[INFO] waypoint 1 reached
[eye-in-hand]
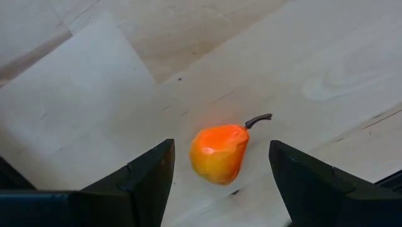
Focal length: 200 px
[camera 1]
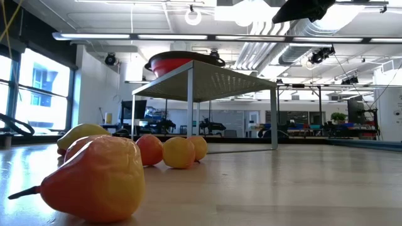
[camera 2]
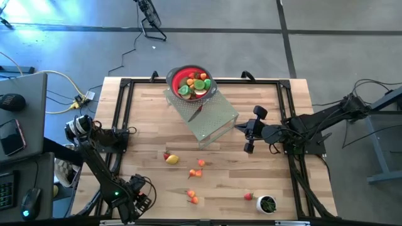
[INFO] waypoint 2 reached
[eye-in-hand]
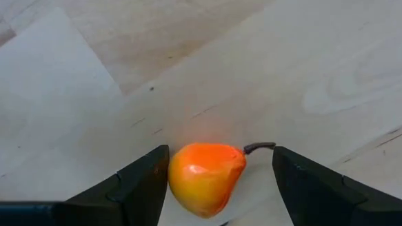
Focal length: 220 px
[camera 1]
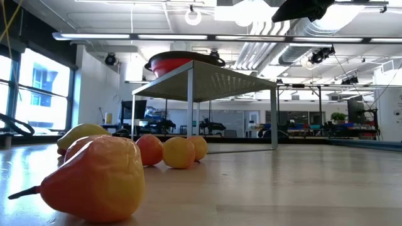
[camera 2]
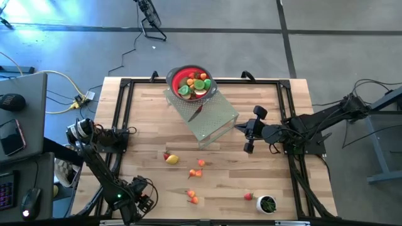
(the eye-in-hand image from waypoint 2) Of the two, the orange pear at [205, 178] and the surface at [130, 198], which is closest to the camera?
the surface at [130, 198]
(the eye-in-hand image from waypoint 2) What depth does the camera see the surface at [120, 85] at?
0.097 m
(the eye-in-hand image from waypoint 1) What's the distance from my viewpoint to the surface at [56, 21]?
0.099 m
